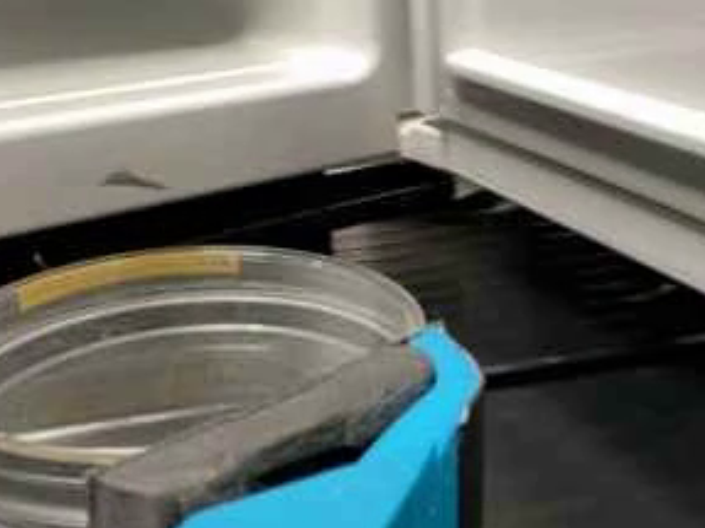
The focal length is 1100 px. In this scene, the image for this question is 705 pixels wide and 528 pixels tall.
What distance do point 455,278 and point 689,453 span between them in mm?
133

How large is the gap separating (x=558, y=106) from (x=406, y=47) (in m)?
0.126

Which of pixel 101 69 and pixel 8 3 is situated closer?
pixel 101 69

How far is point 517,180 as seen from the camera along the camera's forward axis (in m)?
0.365

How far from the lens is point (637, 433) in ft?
0.960

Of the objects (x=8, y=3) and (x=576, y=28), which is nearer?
(x=576, y=28)

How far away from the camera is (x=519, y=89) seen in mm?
336

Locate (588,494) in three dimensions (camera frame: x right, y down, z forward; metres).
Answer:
(0.058, 0.057, 0.270)

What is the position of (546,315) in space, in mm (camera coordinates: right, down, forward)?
(65, 17, 365)

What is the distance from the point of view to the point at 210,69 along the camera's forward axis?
44.2 cm

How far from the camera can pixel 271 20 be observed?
1.615 feet

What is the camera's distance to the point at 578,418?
0.304 meters

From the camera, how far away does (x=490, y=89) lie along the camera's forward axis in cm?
36.3

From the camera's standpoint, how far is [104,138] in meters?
0.380

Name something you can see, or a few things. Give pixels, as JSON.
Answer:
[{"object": "dish", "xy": [160, 367]}]

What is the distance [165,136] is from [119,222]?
3.4cm

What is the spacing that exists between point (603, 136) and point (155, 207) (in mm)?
169

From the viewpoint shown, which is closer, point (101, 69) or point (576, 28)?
point (576, 28)
